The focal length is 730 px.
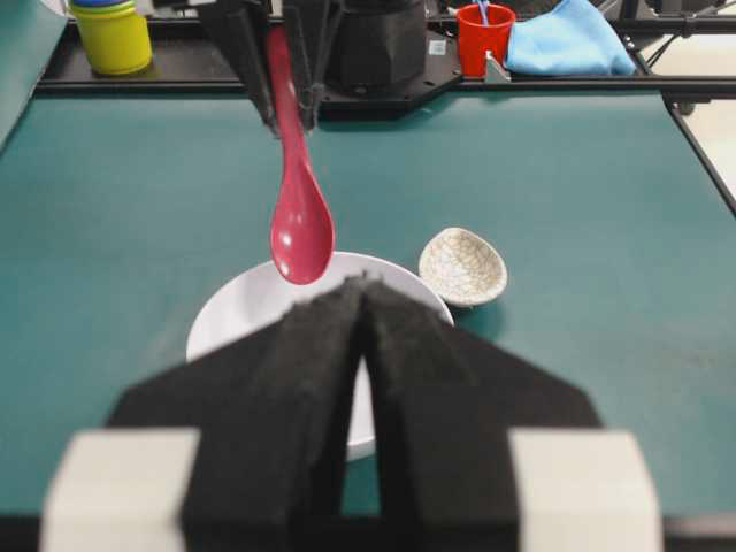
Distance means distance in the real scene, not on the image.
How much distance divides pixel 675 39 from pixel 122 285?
0.620 m

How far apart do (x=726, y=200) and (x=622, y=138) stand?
0.336 ft

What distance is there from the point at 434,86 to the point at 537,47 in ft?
0.384

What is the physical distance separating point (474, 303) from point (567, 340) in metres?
0.060

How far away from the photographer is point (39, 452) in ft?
1.216

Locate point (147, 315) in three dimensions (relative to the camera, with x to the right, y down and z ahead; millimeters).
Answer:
(-127, 27, 446)

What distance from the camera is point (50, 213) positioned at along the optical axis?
1.734 ft

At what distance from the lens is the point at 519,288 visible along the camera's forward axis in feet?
1.513

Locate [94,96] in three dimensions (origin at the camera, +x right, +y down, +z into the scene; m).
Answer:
(-0.237, -0.160, 0.666)

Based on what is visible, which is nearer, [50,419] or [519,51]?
[50,419]

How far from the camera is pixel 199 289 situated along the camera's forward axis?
46.4cm

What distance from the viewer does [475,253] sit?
1.506 ft

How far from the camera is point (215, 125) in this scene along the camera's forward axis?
2.039 ft

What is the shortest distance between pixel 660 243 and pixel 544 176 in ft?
0.340

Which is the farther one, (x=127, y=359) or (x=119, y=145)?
(x=119, y=145)

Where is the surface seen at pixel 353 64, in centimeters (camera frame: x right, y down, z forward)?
(-0.1, -17.4, 61.6)

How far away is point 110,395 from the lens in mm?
399

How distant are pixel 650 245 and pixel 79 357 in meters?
0.370

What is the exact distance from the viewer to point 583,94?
657mm

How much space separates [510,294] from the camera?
17.97 inches

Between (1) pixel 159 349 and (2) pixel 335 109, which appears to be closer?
(1) pixel 159 349
